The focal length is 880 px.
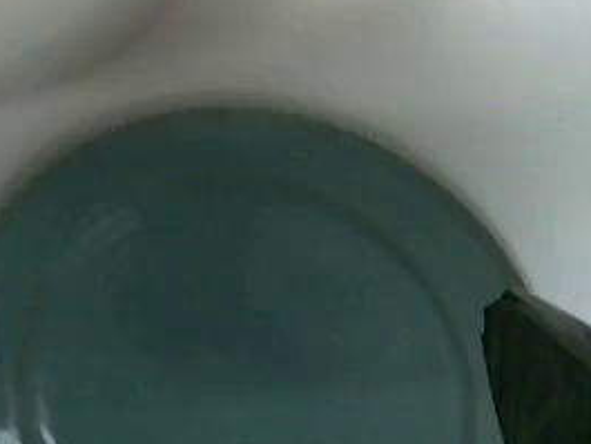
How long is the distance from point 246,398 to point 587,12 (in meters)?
0.173

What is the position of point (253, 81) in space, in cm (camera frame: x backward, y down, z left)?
(-29.1, -4.7, 1.4)

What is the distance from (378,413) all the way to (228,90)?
0.410 ft

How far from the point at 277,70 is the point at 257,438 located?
0.433ft

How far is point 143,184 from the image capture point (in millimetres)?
295

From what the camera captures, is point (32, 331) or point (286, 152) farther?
point (32, 331)

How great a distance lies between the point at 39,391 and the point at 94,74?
117 mm

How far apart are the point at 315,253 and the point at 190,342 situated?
0.056 meters

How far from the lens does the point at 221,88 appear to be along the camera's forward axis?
0.293 m

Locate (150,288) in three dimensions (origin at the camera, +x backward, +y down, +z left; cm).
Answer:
(-30.7, 2.3, 5.1)

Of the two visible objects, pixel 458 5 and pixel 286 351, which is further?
pixel 286 351

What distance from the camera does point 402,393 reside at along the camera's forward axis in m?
0.312

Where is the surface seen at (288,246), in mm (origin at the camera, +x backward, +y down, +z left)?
(-298, 8, 3)

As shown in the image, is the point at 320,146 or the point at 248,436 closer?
the point at 320,146

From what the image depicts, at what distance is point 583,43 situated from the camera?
0.278m

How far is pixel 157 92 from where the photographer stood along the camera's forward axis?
0.295 m

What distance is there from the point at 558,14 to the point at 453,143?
0.052m

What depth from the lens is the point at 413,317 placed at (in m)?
0.302

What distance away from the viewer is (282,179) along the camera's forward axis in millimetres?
291

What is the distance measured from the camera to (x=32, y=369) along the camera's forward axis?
0.317 meters

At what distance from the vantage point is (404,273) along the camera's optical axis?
297 mm
